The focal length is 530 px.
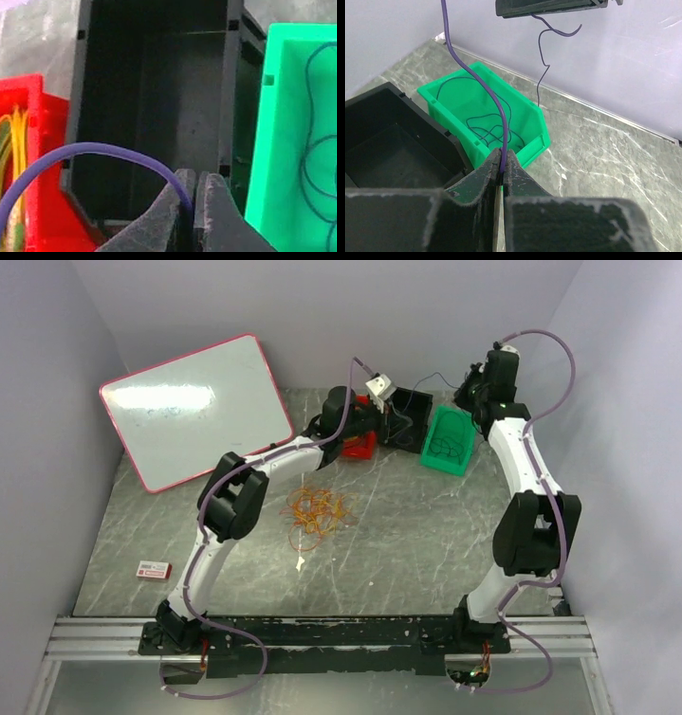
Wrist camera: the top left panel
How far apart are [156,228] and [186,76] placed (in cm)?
31.7

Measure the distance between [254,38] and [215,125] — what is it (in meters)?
0.08

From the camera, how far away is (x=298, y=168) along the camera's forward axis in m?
0.35

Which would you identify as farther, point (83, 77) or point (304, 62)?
point (83, 77)

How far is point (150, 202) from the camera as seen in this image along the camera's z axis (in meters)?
0.41

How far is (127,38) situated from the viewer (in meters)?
0.41

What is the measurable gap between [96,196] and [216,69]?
0.13 metres

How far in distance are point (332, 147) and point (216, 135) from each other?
87 millimetres

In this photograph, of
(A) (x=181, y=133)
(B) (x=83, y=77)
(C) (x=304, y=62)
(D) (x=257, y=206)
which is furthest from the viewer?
(A) (x=181, y=133)

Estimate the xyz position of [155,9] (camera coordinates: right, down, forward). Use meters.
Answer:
(-0.009, -0.083, 0.373)

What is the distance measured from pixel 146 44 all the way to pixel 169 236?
1.135ft

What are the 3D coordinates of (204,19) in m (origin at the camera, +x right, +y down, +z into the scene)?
(0.027, -0.078, 0.386)

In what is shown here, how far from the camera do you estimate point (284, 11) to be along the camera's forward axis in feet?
1.27

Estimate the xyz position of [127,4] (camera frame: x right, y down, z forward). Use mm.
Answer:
(-28, -85, 367)

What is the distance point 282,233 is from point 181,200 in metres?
0.23

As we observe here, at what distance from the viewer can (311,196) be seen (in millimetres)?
354

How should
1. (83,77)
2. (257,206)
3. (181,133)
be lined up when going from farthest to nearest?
(181,133), (83,77), (257,206)

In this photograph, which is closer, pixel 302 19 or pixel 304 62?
pixel 304 62

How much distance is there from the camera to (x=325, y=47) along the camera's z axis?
294 millimetres

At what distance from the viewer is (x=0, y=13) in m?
0.51

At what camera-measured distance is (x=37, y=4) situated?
49.4 centimetres

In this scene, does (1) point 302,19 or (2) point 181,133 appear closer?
(1) point 302,19

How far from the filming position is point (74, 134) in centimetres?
35.5
